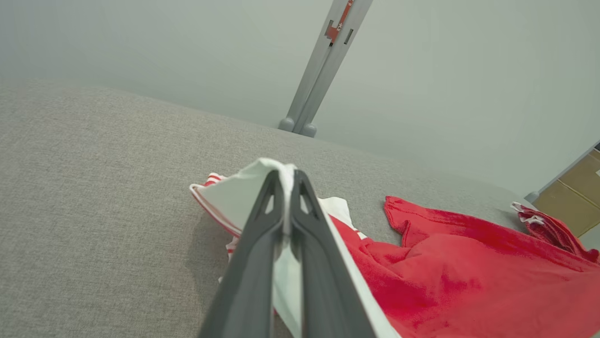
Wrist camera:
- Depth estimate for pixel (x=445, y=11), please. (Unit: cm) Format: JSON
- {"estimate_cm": 62.3}
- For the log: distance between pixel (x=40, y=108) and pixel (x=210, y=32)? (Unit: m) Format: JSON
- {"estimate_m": 0.394}
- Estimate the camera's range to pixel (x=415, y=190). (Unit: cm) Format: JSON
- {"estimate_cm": 45.2}
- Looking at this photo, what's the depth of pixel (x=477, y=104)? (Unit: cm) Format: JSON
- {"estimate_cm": 80.0}
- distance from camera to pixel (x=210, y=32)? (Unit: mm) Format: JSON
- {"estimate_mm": 581}
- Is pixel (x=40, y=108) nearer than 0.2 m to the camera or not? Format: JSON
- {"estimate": false}
